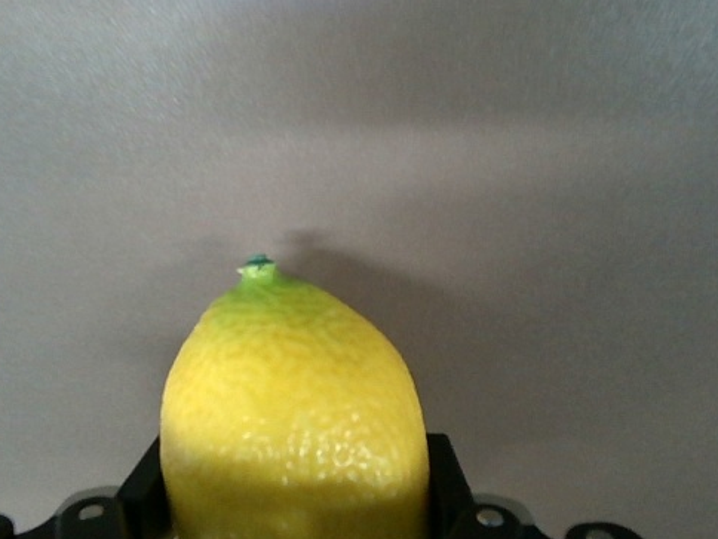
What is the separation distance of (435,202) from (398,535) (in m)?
0.080

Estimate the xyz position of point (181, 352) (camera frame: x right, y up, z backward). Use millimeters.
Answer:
(-42, -20, -137)

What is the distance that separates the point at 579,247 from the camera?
15.6 cm

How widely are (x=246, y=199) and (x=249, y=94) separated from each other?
1.08 inches

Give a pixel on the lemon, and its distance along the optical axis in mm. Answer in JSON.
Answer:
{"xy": [292, 443], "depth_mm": 115}

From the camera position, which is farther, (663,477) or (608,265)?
(663,477)

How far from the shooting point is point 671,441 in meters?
0.176

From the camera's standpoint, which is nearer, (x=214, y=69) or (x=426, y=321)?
(x=214, y=69)

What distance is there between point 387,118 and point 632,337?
93 millimetres

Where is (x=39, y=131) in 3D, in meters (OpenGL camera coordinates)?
(-0.084, 0.036, -0.148)

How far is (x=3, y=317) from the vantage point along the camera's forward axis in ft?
0.547

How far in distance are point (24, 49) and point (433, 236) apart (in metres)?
0.116

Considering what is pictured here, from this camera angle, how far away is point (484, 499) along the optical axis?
0.125 m

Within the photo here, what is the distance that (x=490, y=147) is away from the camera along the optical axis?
147 millimetres

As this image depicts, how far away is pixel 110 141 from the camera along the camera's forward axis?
148 mm

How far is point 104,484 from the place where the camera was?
0.188 m

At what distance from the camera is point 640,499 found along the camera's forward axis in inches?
7.25
